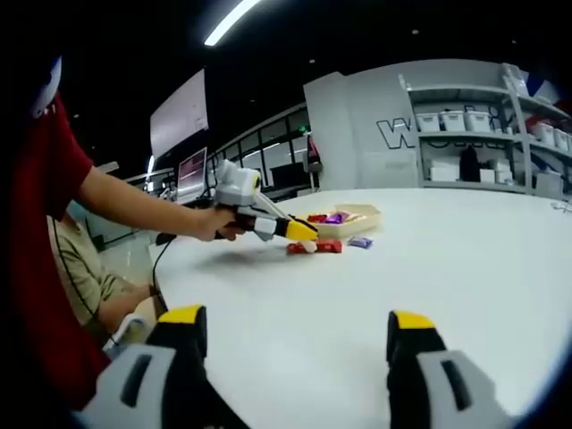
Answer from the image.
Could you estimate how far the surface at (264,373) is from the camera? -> 0.103 m.
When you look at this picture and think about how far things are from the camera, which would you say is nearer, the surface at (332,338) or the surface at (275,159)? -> The surface at (332,338).
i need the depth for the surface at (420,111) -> 1.709 m.
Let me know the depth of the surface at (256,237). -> 0.459 m.
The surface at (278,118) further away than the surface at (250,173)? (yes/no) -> Yes.
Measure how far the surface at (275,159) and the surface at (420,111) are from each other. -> 3.009 m.
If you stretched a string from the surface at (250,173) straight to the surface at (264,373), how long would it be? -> 0.273 m.
